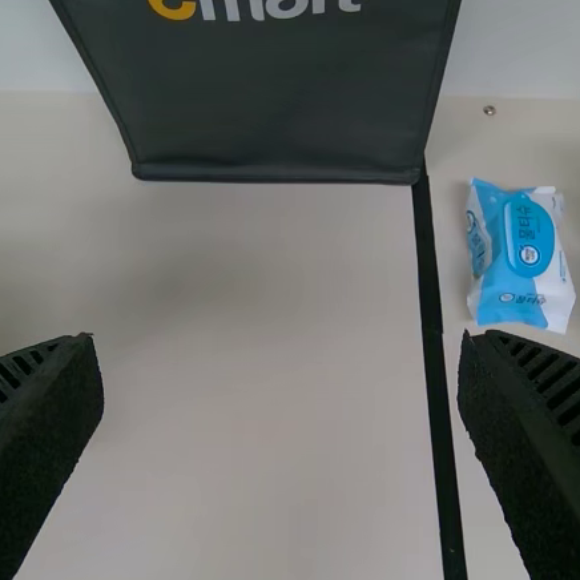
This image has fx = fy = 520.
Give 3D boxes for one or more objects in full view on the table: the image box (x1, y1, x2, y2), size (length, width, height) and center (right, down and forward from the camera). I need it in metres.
blue wet wipes pack: [467, 178, 576, 334]; [0.134, 0.085, 0.060]; [0.205, -0.033, 0.466] m

